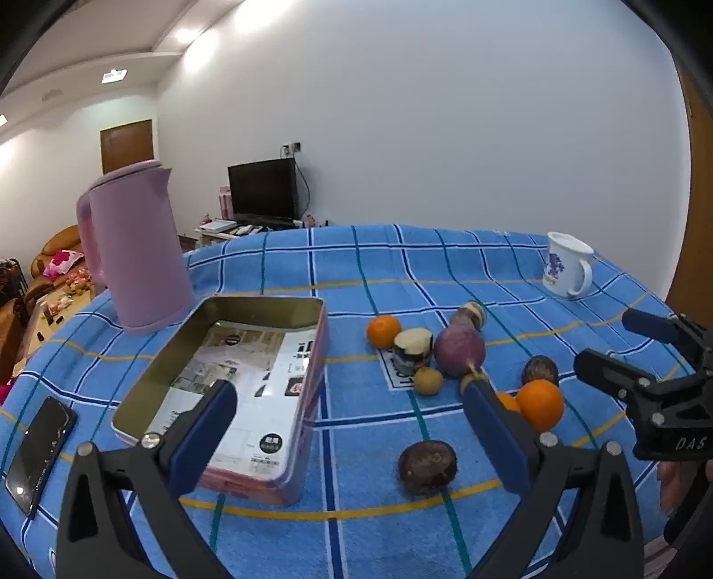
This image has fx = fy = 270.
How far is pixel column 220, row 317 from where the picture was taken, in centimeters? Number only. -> 31.2
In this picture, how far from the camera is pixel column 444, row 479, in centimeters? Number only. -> 14.0
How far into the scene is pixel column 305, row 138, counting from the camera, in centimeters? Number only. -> 160.3
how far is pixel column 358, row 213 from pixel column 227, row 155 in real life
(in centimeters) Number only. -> 151.9
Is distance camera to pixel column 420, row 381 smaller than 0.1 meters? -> no
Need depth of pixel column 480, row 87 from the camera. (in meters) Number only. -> 0.923
